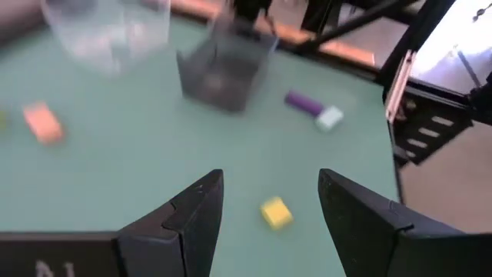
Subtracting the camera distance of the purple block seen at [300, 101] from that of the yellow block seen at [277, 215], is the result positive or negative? negative
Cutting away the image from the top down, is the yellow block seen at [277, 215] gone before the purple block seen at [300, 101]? no
